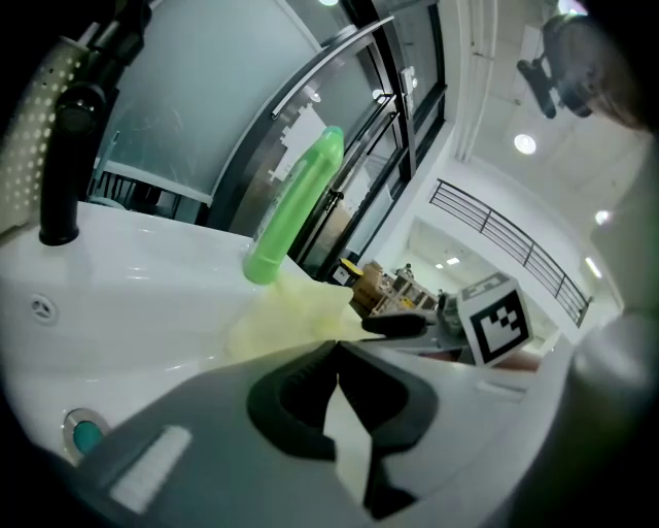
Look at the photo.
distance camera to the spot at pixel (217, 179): 0.7 m
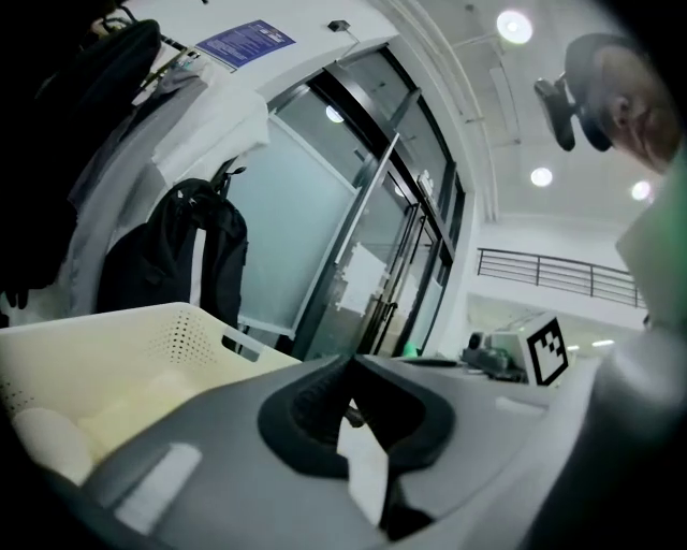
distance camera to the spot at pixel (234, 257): 0.4 m
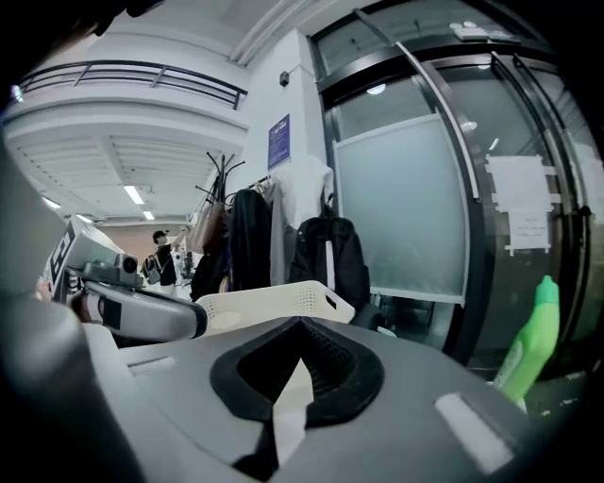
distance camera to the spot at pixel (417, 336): 1.0 m
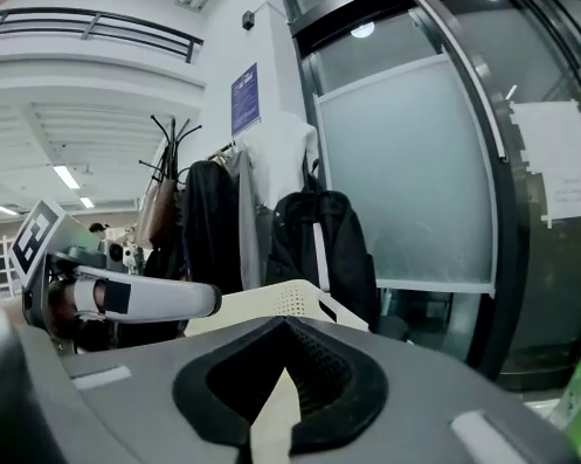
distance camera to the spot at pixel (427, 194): 0.8 m
